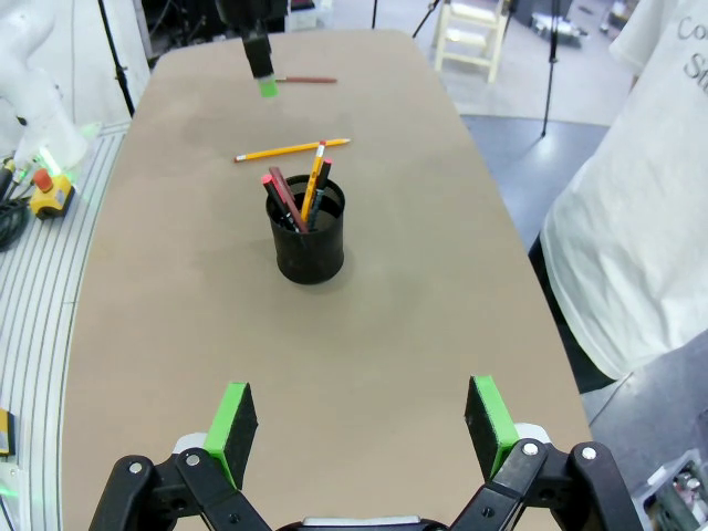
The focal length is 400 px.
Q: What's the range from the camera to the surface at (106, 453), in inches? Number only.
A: 13.8
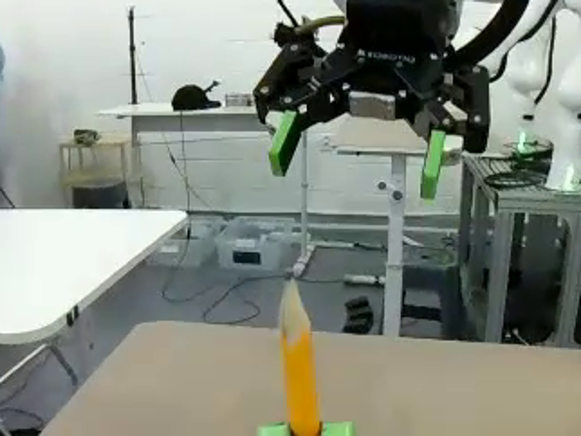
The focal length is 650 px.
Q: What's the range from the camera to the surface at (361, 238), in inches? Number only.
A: 155.3
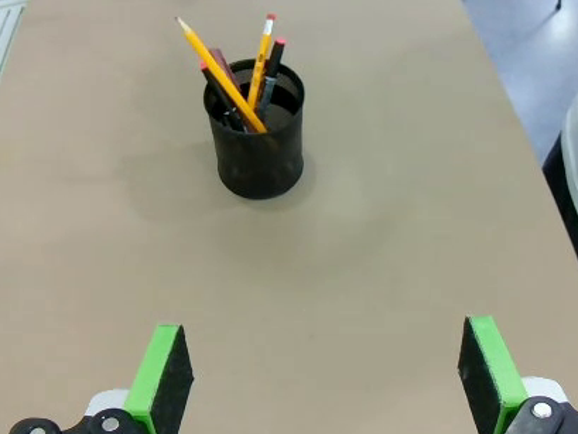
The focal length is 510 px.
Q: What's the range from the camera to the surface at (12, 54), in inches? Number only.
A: 22.8
